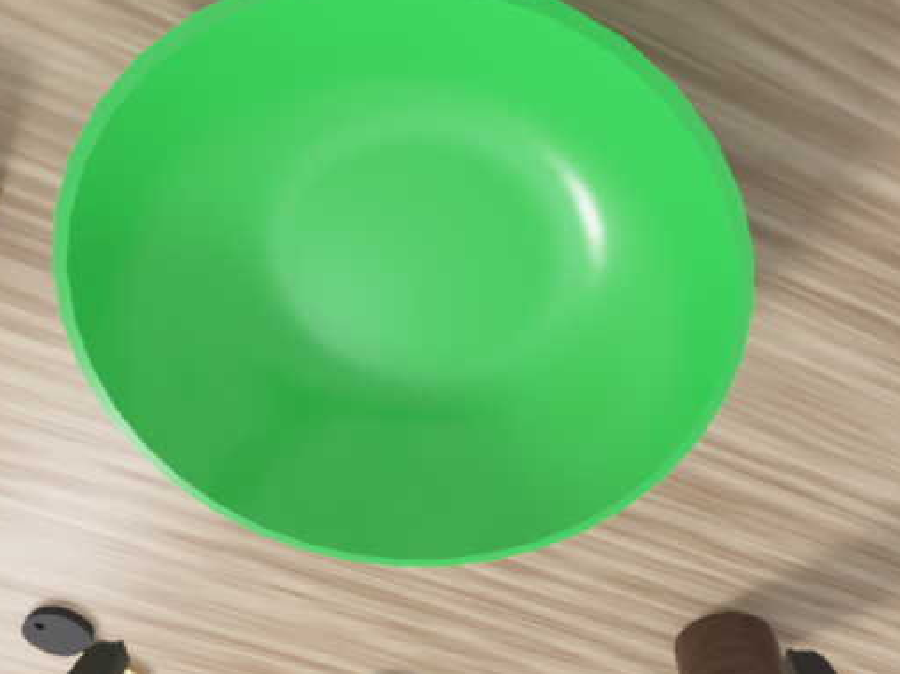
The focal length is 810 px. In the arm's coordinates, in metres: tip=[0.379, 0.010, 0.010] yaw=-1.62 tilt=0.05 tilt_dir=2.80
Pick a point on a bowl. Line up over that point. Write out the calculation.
Bowl: pixel (403, 265)
Where the gripper would land: (463, 294)
Gap right in the image ≈ -0.015 m
Gap up in the image ≈ 0.008 m
Image right, in the arm's axes = (cos(yaw), sin(yaw)) = (cos(-1.62), sin(-1.62)) = (-0.049, -0.999)
Image up, in the arm's axes = (-sin(yaw), cos(yaw)) = (0.999, -0.049)
Move = gap right × image right + gap up × image up = -0.015 × (-0.049, -0.999) + 0.008 × (0.999, -0.049) = (0.009, 0.015) m
Target = tip + move = (0.379, 0.010) + (0.009, 0.015) = (0.388, 0.025) m
Length of the move = √(0.009² + 0.015²) = 0.017 m
Lined up before moving (within 0.02 m)? 0.017 < 0.02, so yes
